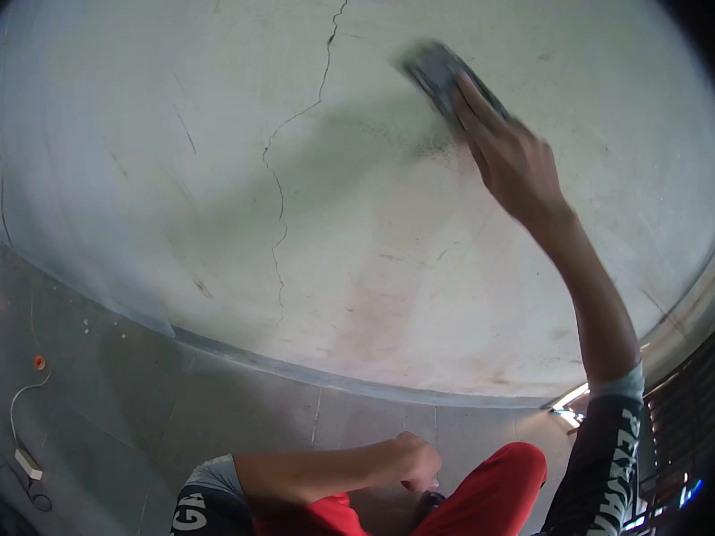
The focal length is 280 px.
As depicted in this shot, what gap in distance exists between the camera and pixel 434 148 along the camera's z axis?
298 mm

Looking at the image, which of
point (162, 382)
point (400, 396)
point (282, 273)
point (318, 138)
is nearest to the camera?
point (318, 138)

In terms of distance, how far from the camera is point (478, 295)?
1.524ft

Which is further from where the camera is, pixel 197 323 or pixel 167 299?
pixel 197 323

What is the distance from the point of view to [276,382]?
2.398 feet

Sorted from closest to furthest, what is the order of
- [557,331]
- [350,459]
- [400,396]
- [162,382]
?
1. [350,459]
2. [557,331]
3. [162,382]
4. [400,396]

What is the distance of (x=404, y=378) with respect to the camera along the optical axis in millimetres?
704

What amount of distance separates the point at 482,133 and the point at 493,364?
0.622 meters

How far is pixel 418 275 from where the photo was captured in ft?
1.442

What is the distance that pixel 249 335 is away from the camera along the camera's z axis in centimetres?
61.1

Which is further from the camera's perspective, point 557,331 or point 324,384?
point 324,384

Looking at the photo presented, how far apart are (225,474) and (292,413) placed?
492 millimetres

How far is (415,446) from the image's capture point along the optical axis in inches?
10.88

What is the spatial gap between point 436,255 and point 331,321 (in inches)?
9.92

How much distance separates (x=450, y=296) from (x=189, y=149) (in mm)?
482

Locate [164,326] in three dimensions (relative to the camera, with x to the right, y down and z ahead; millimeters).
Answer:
(-551, 168, 635)

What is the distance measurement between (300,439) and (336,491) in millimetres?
462

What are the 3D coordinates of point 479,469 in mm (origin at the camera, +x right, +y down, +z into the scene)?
(243, 381, 381)

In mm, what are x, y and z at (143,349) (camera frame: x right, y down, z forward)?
(-649, 251, 623)

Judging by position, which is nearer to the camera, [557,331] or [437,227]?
[437,227]

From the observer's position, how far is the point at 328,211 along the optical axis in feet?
1.223

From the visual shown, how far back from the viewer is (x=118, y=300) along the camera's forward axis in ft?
1.869

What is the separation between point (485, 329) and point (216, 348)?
2.319 ft
